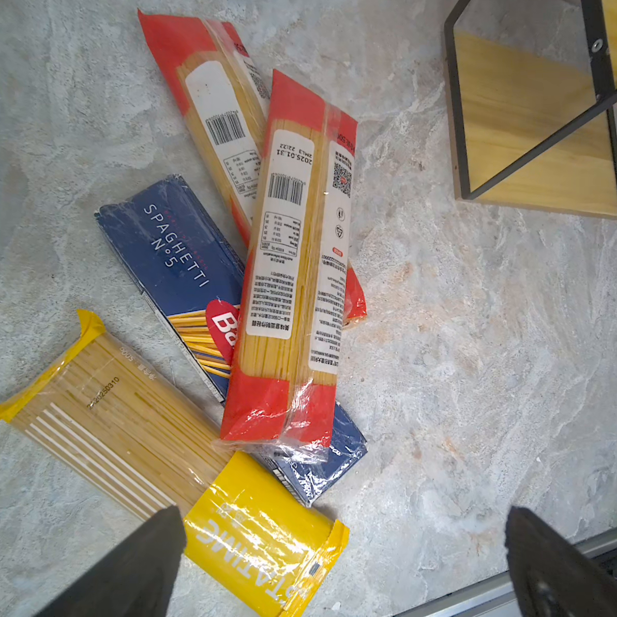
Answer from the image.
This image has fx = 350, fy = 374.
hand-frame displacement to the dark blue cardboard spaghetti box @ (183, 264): 127 millimeters to the left, 3 millimeters up and 194 millimeters forward.
